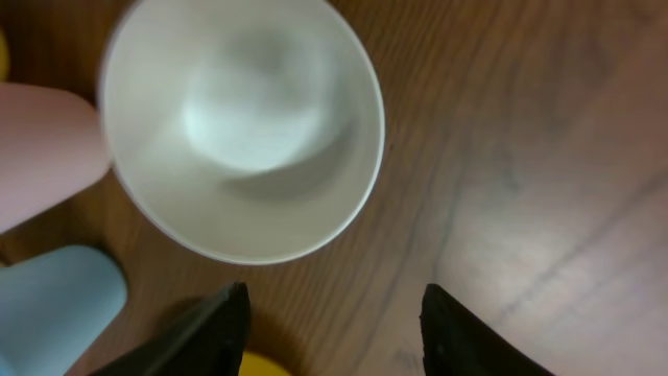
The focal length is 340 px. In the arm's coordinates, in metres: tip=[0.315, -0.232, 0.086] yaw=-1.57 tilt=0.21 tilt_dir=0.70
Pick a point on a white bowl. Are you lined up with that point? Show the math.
White bowl: at (242, 100)
Going straight down, the gripper lands at: (350, 227)
Offset right in the picture ≈ -0.060 m
Offset up in the picture ≈ 0.055 m
Picture right, in the arm's axes = (cos(yaw), sin(yaw)) = (cos(-1.57), sin(-1.57)) = (0.001, -1.000)
Picture up, in the arm's axes = (-sin(yaw), cos(yaw)) = (1.000, 0.001)
Move = offset right * picture right + offset up * picture up = -0.060 * (0.001, -1.000) + 0.055 * (1.000, 0.001) = (0.055, 0.060) m
Target = tip + move = (0.315, -0.232) + (0.055, 0.060) = (0.370, -0.172) m
Length of the move = sqrt(0.055^2 + 0.060^2) = 0.081 m
Lined up (within 0.02 m)? 0.081 >= 0.02, so no
